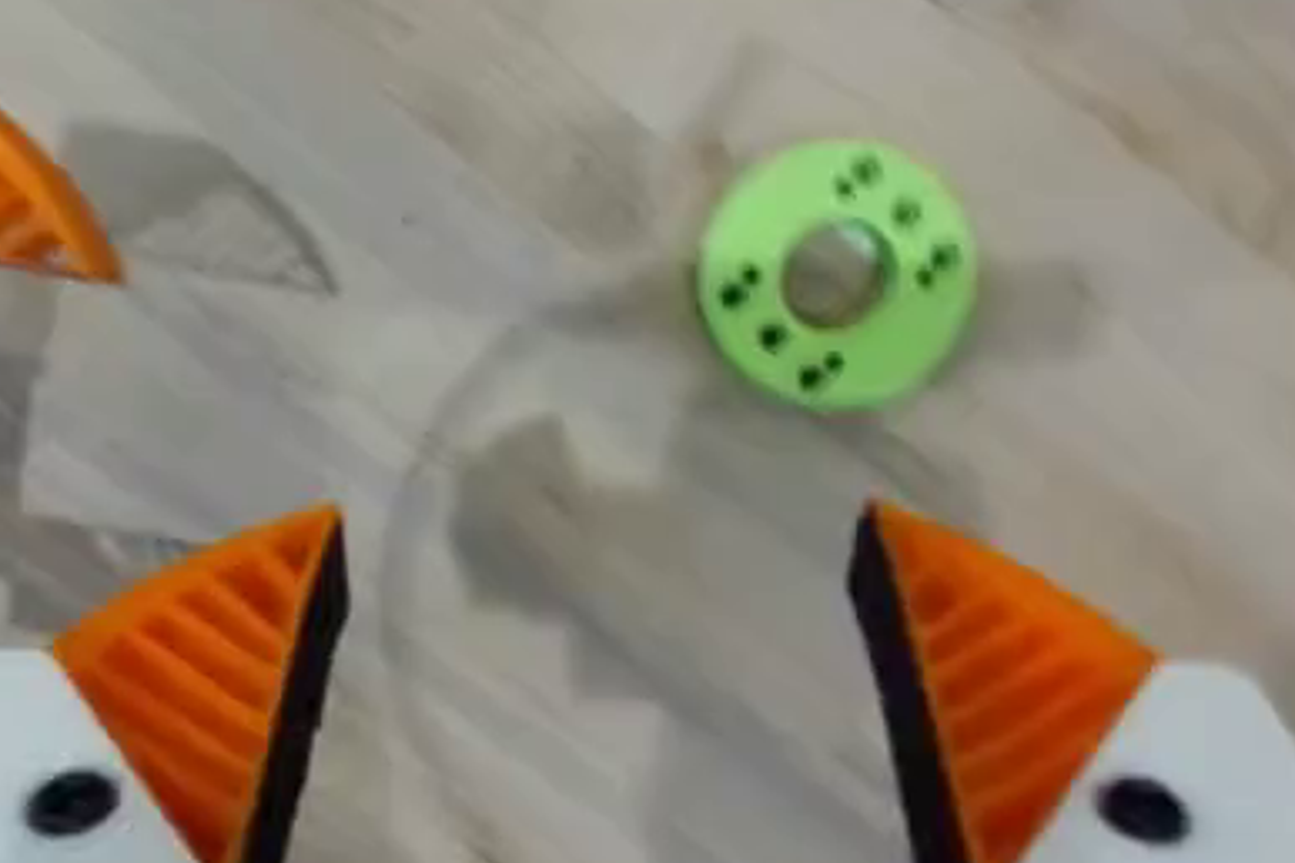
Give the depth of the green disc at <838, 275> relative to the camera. about 41.4 cm
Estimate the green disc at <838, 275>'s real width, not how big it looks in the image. about 8.8 cm
